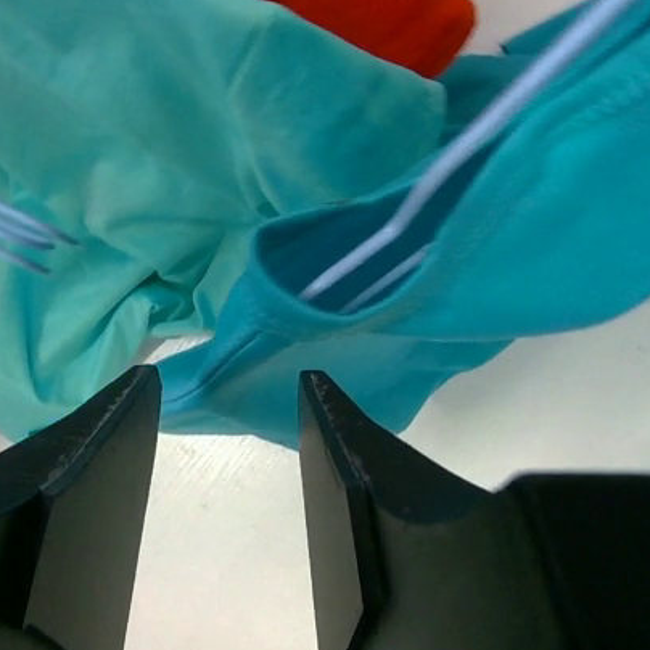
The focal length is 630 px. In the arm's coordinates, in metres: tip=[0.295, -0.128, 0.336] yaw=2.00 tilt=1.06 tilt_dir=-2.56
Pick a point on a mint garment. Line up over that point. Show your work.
Mint garment: pixel (140, 124)
Spot straight below the gripper: (249, 385)
Error right in the picture: about -0.088 m
Error up in the picture: about 0.136 m
Picture right, in the arm's axes = (cos(yaw), sin(yaw)) = (cos(2.00), sin(2.00)) = (-0.416, 0.909)
Picture up, in the arm's axes = (-sin(yaw), cos(yaw)) = (-0.909, -0.416)
Move = error right * picture right + error up * picture up = -0.088 * (-0.416, 0.909) + 0.136 * (-0.909, -0.416) = (-0.087, -0.137) m
Target = tip + move = (0.295, -0.128) + (-0.087, -0.137) = (0.208, -0.265) m
Length of the move = sqrt((-0.087)^2 + (-0.137)^2) = 0.162 m
Lined up before the move (within 0.02 m)? 0.162 >= 0.02, so no
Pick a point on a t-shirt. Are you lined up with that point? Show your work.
T-shirt: pixel (575, 221)
Spot straight below the gripper: (249, 385)
Error right in the picture: about 0.087 m
Error up in the picture: about 0.043 m
Picture right, in the arm's axes = (cos(yaw), sin(yaw)) = (cos(2.00), sin(2.00)) = (-0.416, 0.909)
Picture up, in the arm's axes = (-sin(yaw), cos(yaw)) = (-0.909, -0.416)
Move = error right * picture right + error up * picture up = 0.087 * (-0.416, 0.909) + 0.043 * (-0.909, -0.416) = (-0.075, 0.061) m
Target = tip + move = (0.295, -0.128) + (-0.075, 0.061) = (0.220, -0.067) m
Length of the move = sqrt((-0.075)^2 + 0.061^2) = 0.097 m
Lined up (within 0.02 m)? 0.097 >= 0.02, so no
